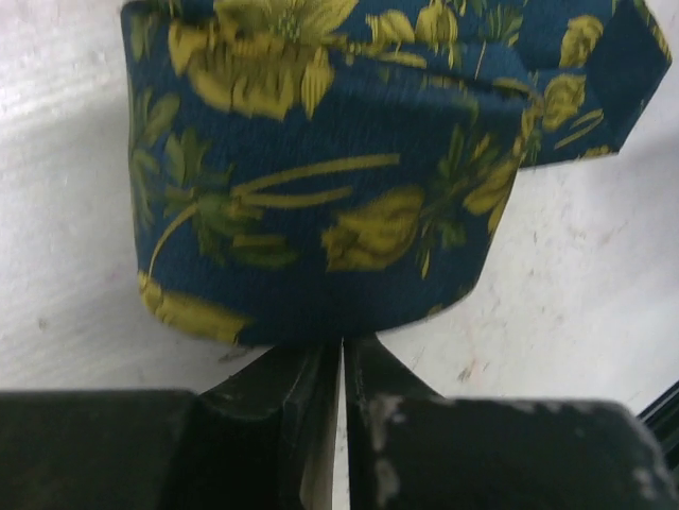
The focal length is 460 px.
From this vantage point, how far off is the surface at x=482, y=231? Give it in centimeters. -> 10.4 cm.
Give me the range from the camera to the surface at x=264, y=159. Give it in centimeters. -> 7.6 cm.
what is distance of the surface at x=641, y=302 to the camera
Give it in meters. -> 0.230 m.
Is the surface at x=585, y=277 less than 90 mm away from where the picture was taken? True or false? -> False.
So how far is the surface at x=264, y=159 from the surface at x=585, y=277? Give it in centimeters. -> 18.3 cm.
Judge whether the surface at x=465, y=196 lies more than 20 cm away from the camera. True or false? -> False.
